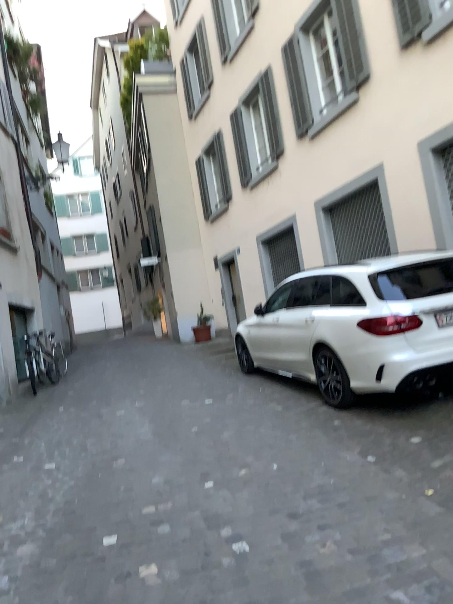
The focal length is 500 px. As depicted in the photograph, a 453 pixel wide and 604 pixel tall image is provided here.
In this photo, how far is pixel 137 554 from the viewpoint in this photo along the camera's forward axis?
2.74 m

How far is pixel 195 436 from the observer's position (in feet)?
15.9

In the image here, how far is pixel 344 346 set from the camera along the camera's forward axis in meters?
4.73

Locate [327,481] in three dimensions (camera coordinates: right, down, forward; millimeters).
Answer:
(700, 1268, 3434)

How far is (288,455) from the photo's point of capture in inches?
159

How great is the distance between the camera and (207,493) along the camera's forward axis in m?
3.46

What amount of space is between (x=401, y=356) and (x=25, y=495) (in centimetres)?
320

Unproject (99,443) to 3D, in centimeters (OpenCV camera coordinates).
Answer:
(-125, 147, 498)

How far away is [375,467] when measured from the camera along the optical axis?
356cm

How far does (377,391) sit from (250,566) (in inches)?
94.4

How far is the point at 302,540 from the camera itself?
2672mm

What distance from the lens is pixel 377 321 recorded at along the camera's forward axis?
14.6 ft

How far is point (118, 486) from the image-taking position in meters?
3.79

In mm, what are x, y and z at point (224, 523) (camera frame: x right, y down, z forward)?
(-8, 1350, 2975)

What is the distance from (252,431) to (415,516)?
2.15m

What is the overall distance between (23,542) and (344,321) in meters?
3.21
